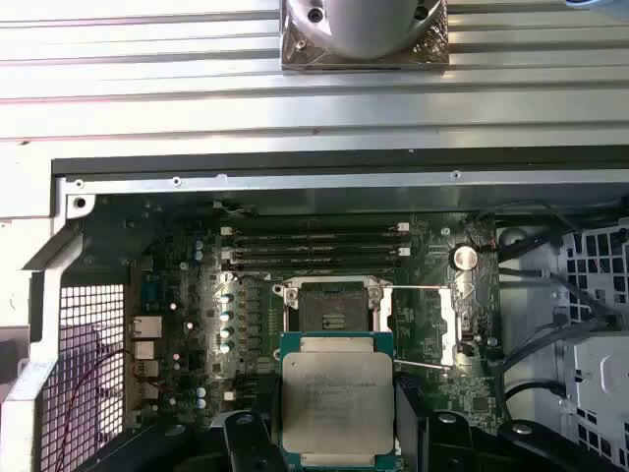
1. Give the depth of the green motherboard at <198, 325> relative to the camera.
The green motherboard at <198, 325> sits about 33.5 centimeters away.
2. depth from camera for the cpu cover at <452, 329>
Maybe 28.5 centimeters.
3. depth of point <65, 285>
Close to 23.4 centimeters.
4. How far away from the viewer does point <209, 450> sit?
The depth is 10.5 centimeters.
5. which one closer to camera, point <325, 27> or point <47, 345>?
Point <47, 345> is nearer the lens.
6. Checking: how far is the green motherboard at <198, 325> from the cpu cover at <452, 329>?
About 20.8 centimeters.
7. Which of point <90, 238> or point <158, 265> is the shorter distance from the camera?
It looks like point <90, 238> is nearer.
